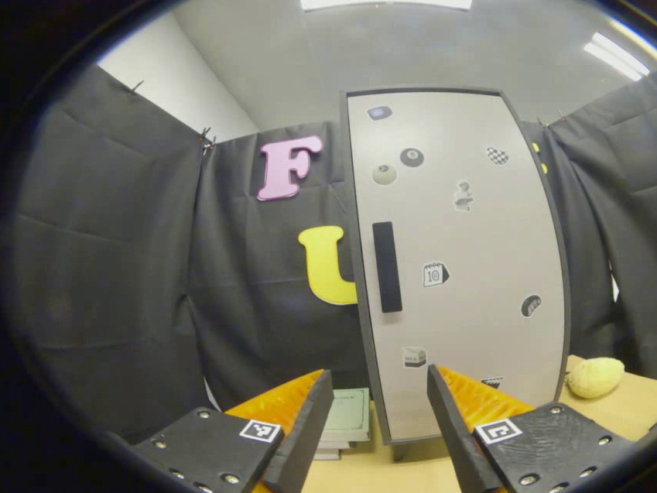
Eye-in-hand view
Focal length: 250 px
Query: How far off is the spot at pixel (387, 193) from whoever took this picture? No need to be exact. Answer in a sentence.
Result: The spot at pixel (387, 193) lies at roughly 0.40 m from the camera.
Query: What depth does the camera see the spot at pixel (257, 208) at? No need to be exact. Answer in a sentence.
Result: The image puts the spot at pixel (257, 208) at a depth of 1.03 m.
Query: If I'm looking through this camera, how far away is the spot at pixel (439, 308)? No need to be exact. Answer in a sentence.
Result: The spot at pixel (439, 308) sits 0.36 m from the camera.
